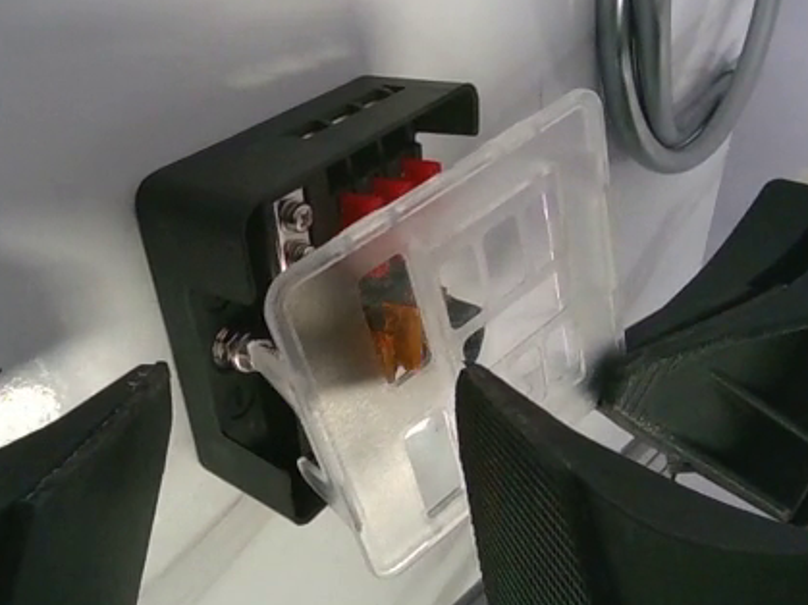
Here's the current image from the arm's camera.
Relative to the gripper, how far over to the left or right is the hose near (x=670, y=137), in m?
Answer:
right 0.184 m
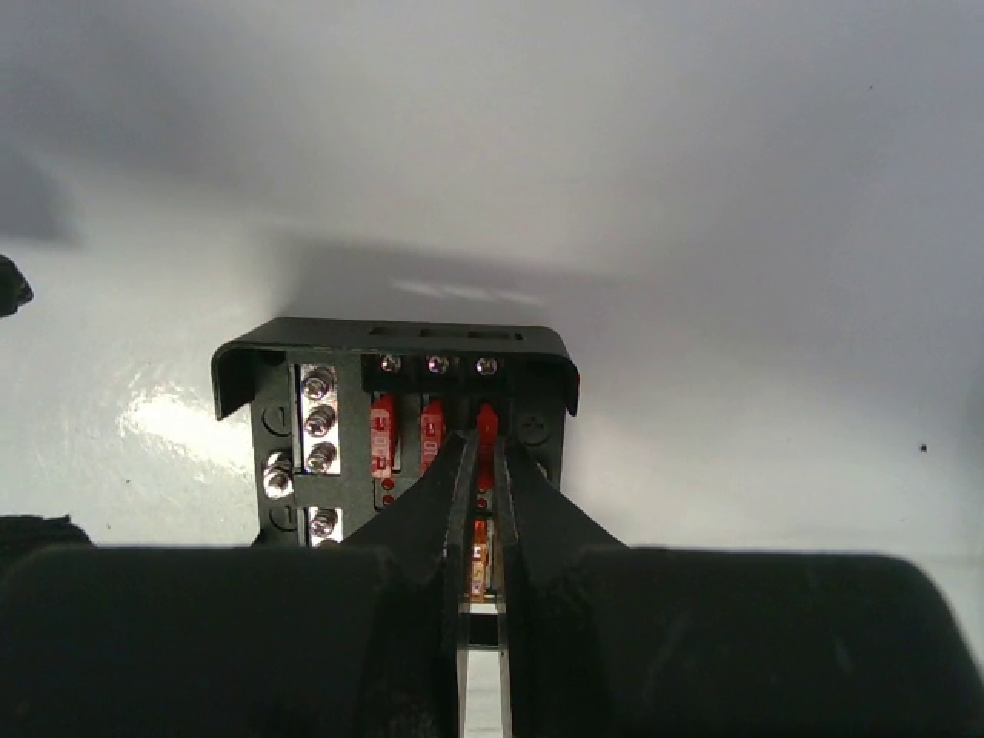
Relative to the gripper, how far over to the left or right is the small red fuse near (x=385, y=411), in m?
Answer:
left 0.022 m
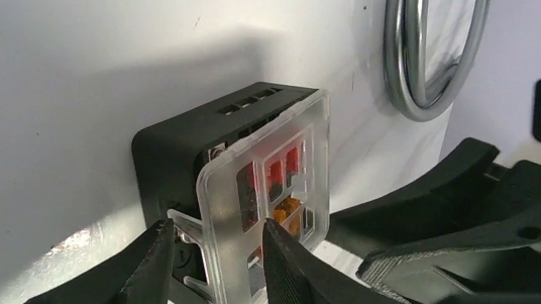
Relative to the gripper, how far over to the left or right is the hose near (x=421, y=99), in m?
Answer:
right 0.188 m
